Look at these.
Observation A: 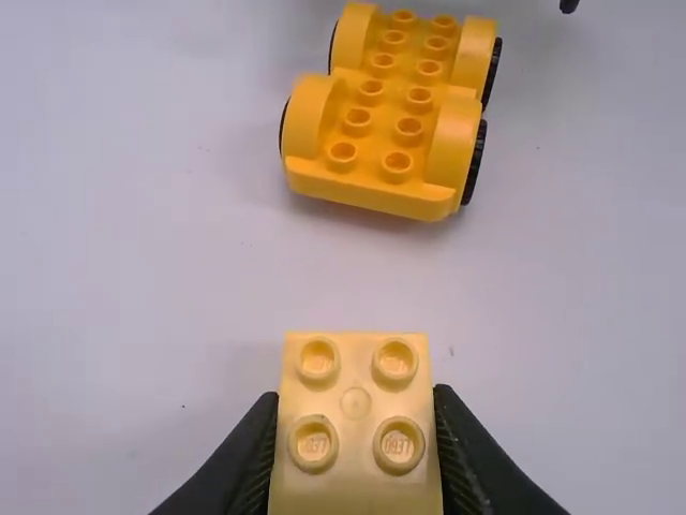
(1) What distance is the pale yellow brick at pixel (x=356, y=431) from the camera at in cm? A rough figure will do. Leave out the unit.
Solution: 8
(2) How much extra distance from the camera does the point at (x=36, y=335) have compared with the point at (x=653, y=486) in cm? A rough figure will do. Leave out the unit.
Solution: 2
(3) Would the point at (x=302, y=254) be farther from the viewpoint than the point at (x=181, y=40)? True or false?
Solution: False.
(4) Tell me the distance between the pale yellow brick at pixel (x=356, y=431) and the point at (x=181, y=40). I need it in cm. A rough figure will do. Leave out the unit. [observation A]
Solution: 20
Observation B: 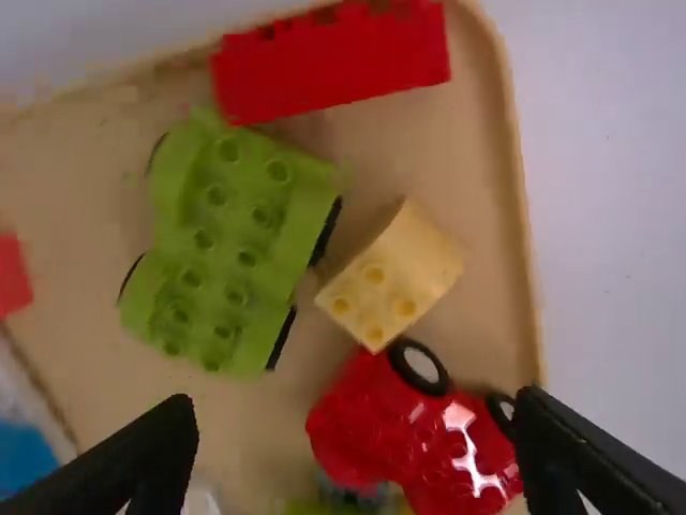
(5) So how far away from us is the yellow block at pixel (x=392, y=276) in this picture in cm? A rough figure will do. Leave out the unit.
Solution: 14
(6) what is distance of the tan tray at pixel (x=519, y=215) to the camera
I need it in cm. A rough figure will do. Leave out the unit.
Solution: 15
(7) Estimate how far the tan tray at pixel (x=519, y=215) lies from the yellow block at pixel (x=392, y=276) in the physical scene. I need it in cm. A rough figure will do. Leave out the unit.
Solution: 5
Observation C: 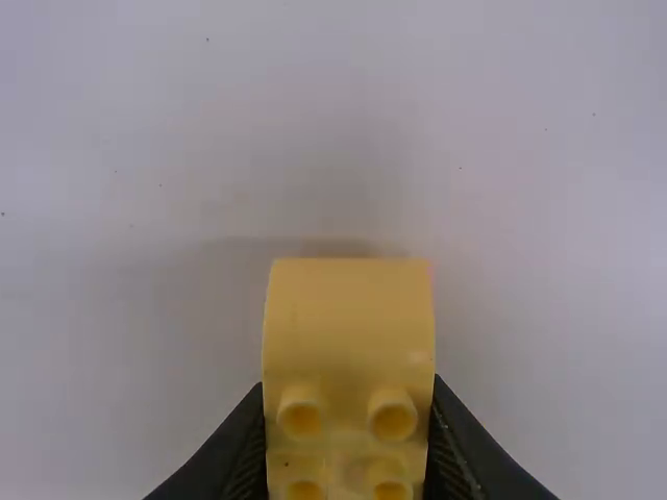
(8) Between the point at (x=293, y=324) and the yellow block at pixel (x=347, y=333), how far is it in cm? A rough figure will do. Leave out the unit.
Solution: 1
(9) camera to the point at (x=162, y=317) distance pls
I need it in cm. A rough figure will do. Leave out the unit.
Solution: 11
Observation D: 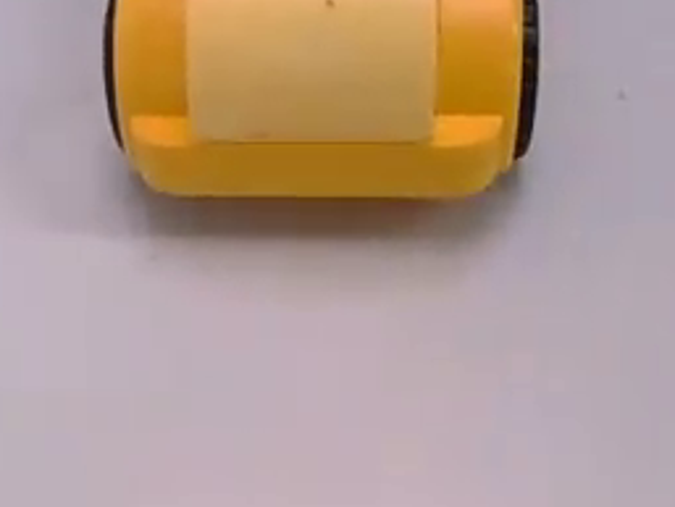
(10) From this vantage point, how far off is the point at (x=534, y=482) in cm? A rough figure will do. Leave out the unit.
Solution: 13
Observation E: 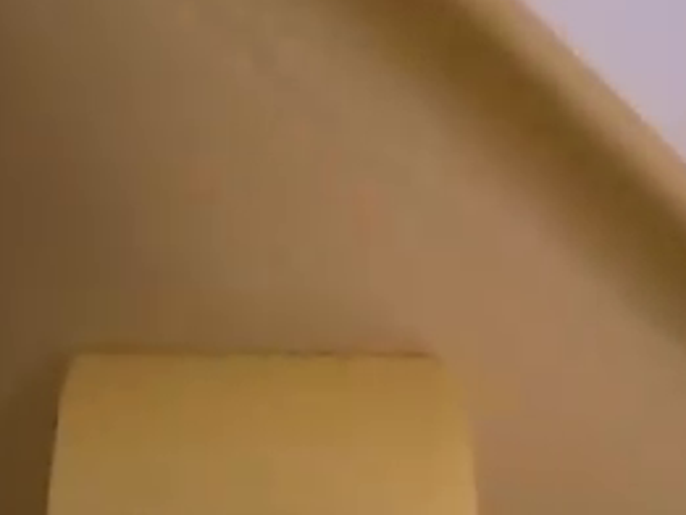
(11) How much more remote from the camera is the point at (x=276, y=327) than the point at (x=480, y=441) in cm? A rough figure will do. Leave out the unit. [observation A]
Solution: 5
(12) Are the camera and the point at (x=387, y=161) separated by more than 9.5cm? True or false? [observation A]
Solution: True.
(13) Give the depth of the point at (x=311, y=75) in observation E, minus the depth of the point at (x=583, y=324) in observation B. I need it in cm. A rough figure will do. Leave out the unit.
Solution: -8
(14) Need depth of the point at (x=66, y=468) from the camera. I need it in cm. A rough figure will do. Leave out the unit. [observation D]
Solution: 13
